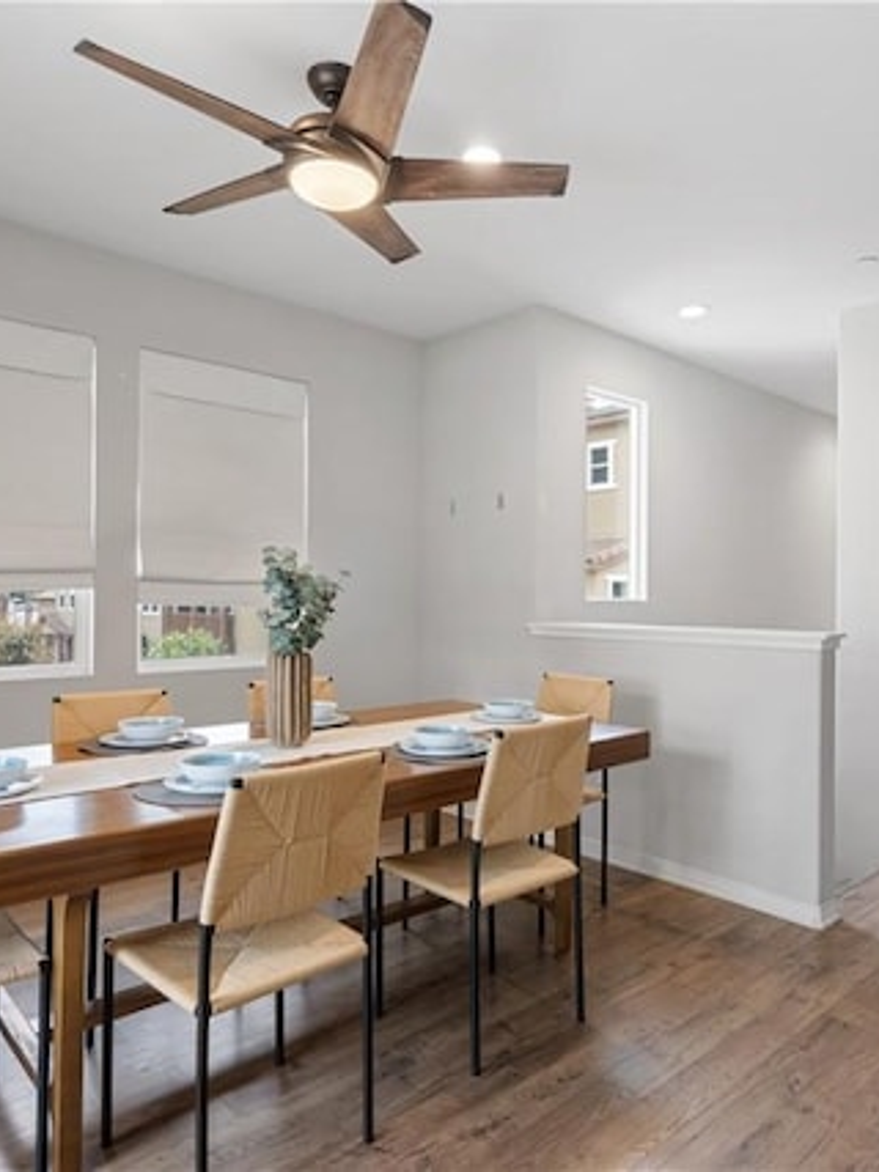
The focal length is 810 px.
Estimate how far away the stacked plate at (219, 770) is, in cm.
206.7
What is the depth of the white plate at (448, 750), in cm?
252.0
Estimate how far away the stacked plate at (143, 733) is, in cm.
260.2
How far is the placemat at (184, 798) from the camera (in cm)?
197.8
